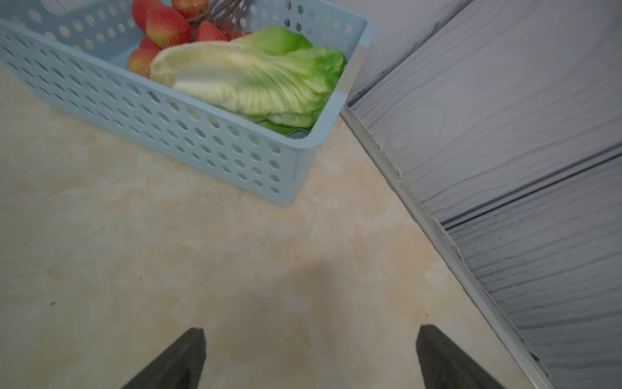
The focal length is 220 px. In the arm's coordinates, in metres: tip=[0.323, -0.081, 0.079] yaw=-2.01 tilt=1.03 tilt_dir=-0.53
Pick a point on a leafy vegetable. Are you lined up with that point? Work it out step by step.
Leafy vegetable: at (264, 76)
Going straight down, the gripper lands at: (294, 338)
Offset right in the image ≈ -0.037 m
Offset up in the image ≈ 0.166 m
Image right, in the arm's axes = (cos(yaw), sin(yaw)) = (cos(-2.01), sin(-2.01)) = (-0.425, -0.905)
Image up, in the arm's axes = (-sin(yaw), cos(yaw)) = (0.905, -0.425)
Move = offset right * image right + offset up * image up = -0.037 * (-0.425, -0.905) + 0.166 * (0.905, -0.425) = (0.166, -0.037) m
New position = tip + move = (0.323, -0.081) + (0.166, -0.037) = (0.489, -0.118) m
Length of the move = sqrt(0.166^2 + (-0.037)^2) = 0.170 m
Lined up (within 0.02 m)? 0.170 >= 0.02, so no
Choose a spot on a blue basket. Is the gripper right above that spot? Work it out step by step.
Blue basket: at (81, 35)
Going straight down, the gripper lands at: (294, 338)
Offset right in the image ≈ -0.220 m
Offset up in the image ≈ 0.233 m
Image right, in the arm's axes = (cos(yaw), sin(yaw)) = (cos(-2.01), sin(-2.01)) = (-0.425, -0.905)
Image up, in the arm's axes = (-sin(yaw), cos(yaw)) = (0.905, -0.425)
Move = offset right * image right + offset up * image up = -0.220 * (-0.425, -0.905) + 0.233 * (0.905, -0.425) = (0.304, 0.100) m
New position = tip + move = (0.323, -0.081) + (0.304, 0.100) = (0.627, 0.019) m
Length of the move = sqrt(0.304^2 + 0.100^2) = 0.320 m
Lined up (within 0.02 m)? 0.320 >= 0.02, so no
